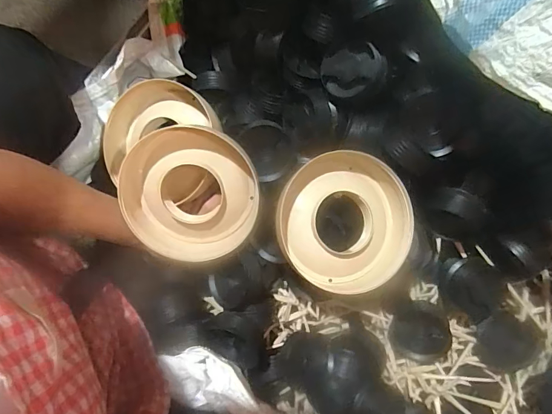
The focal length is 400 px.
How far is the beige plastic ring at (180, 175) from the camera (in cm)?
47.6
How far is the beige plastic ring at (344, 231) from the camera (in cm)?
48.3
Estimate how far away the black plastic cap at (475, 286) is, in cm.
51.2
